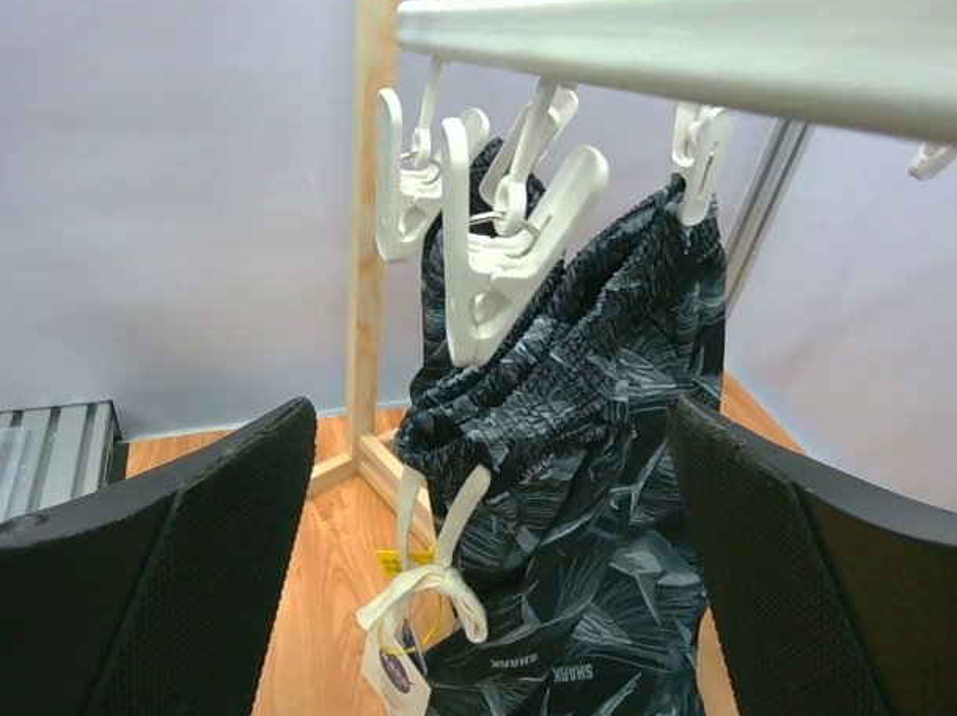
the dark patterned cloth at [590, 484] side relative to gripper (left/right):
Right.
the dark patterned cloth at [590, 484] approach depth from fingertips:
4.8 cm.
